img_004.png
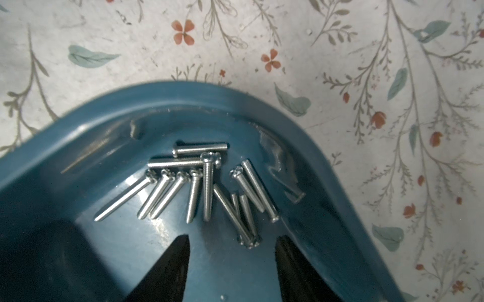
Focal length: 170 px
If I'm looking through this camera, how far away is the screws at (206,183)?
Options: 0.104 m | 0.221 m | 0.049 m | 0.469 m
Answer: 0.104 m
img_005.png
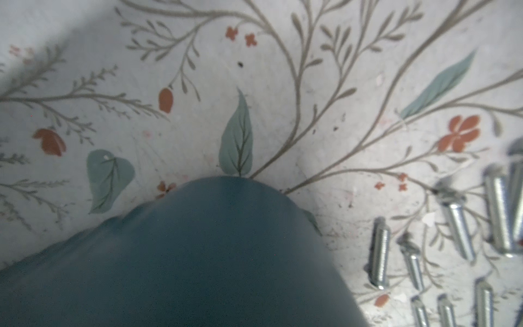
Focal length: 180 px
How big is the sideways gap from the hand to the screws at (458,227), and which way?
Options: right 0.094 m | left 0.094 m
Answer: right 0.094 m
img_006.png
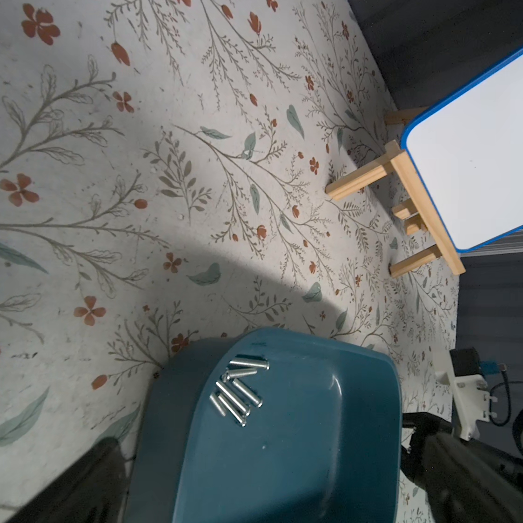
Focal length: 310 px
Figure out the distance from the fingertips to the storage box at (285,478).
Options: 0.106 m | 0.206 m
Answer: 0.206 m
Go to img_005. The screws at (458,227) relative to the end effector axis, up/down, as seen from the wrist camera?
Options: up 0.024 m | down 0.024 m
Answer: up 0.024 m
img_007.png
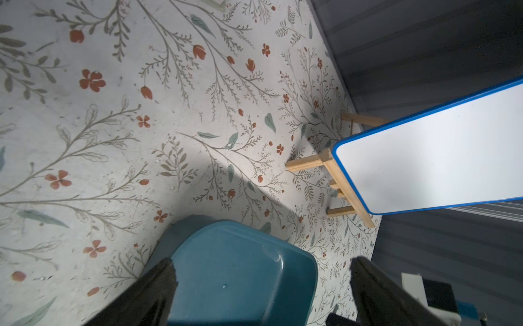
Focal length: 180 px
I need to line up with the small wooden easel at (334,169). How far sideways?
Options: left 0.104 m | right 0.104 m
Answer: right 0.104 m
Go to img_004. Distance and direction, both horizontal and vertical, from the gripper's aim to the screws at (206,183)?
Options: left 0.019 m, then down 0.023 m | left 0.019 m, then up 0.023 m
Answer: left 0.019 m, then up 0.023 m
